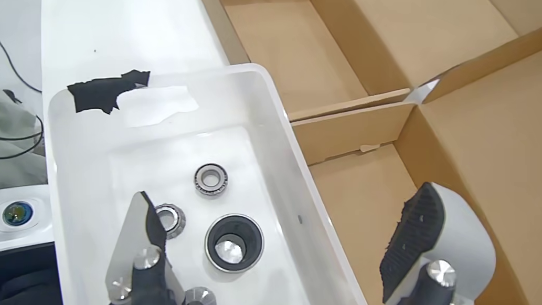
Pulling the smaller bearing at column 171, row 219 to centre it in the picture: is the trailing edge its left or right side?

left

Where should a robot be, right or left of the smaller bearing at column 171, row 219, to push it away from the side edge of the picture it's nearest?

left

